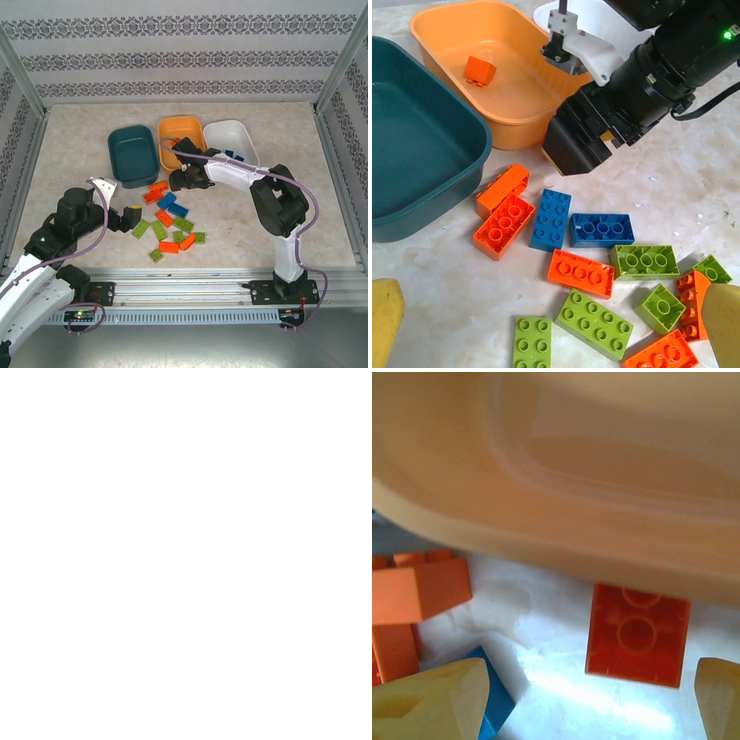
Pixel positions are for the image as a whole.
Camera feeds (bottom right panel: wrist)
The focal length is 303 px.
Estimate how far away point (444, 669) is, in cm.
8.2
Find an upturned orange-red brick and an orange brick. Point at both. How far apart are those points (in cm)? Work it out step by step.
Upturned orange-red brick: at (637, 634), depth ≈ 10.1 cm
Orange brick: at (406, 590), depth ≈ 10.0 cm
Gap across the image ≈ 7.9 cm
Depth gap = 10.1 - 10.0 = 0.1 cm
Total distance = √(gap across the image² + depth gap²) = √(7.9² + 0.1²) = 7.9 cm
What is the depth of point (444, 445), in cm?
9.2
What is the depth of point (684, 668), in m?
0.120
